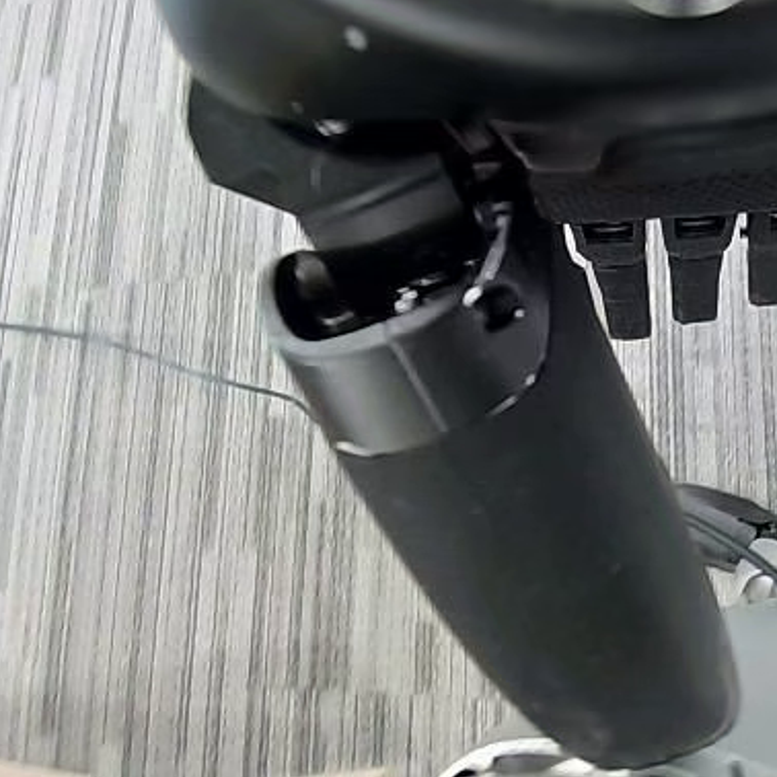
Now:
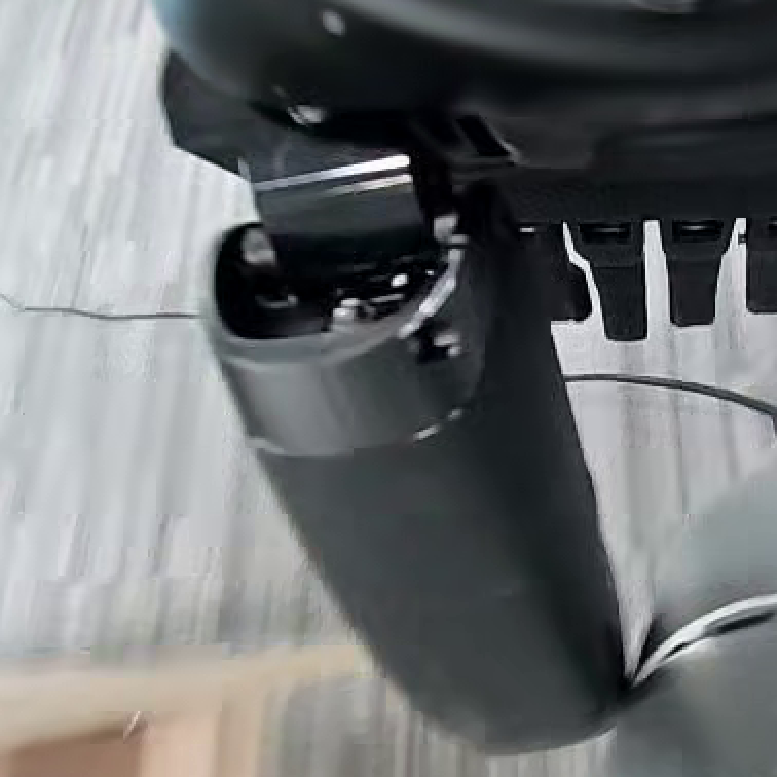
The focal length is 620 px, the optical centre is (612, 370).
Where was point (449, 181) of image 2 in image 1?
on the gripper
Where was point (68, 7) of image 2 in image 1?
out of view
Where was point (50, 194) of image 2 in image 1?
out of view
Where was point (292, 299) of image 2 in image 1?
on the gripper
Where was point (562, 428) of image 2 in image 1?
on the gripper
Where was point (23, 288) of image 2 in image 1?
out of view
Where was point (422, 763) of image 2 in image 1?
out of view
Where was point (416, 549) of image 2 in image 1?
on the gripper
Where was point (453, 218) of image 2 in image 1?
on the gripper
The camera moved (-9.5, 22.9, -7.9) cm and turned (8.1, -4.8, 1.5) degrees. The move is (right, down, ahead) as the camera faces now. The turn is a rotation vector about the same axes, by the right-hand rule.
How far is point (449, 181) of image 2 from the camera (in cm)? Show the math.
In image 1: it moves with the camera, so can't triangulate
Depth ~ 6.0 cm
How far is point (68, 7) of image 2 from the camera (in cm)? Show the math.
In image 1: out of view, so can't triangulate
Depth ~ 131.4 cm
